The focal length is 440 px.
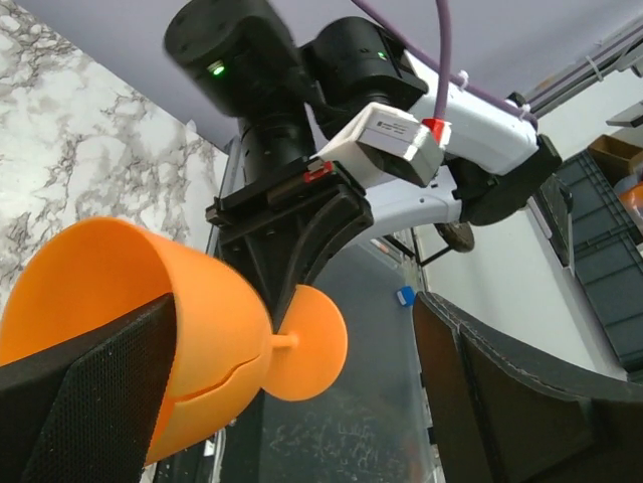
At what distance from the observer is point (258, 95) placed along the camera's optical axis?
297 millimetres

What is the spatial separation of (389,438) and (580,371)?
2.296 feet

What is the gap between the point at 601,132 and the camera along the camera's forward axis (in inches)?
100.00

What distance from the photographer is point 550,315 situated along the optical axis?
7.319 feet

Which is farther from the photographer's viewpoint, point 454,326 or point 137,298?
point 137,298

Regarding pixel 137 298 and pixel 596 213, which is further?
pixel 596 213

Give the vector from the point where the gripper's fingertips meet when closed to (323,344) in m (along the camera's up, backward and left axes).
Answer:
(-0.045, -0.126, -0.009)

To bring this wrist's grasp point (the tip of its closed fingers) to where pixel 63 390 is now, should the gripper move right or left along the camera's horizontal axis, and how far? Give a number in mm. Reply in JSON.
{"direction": "left", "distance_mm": 39}

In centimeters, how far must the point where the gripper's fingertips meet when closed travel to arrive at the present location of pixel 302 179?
14.0

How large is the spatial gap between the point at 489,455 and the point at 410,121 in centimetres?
20.5

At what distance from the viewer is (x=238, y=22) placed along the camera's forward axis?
26.1 cm

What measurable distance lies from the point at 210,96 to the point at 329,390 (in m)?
0.49

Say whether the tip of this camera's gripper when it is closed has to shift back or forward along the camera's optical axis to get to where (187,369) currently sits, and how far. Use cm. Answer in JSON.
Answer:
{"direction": "back", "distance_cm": 2.2}

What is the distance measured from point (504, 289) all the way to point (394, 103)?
2382 millimetres

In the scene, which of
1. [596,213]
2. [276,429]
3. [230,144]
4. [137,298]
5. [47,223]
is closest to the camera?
[137,298]

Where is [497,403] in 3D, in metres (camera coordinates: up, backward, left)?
(-0.031, -0.083, -0.034)

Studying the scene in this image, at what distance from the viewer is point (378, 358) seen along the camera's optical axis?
79.4 cm

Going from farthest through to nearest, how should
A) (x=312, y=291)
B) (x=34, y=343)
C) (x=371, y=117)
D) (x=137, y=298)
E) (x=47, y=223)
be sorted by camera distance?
(x=47, y=223) → (x=312, y=291) → (x=371, y=117) → (x=137, y=298) → (x=34, y=343)

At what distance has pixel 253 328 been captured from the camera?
0.17m

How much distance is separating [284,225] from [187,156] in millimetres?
448

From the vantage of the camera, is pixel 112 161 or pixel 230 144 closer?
pixel 112 161

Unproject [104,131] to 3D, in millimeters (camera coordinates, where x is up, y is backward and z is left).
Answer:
(148, -581, 291)

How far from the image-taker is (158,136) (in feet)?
2.14

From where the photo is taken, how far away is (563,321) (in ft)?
7.15

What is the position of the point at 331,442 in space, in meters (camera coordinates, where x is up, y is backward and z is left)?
(-0.282, -0.608, -0.013)

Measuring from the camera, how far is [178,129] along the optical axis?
2.287ft

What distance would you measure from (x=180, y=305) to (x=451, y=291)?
2702mm
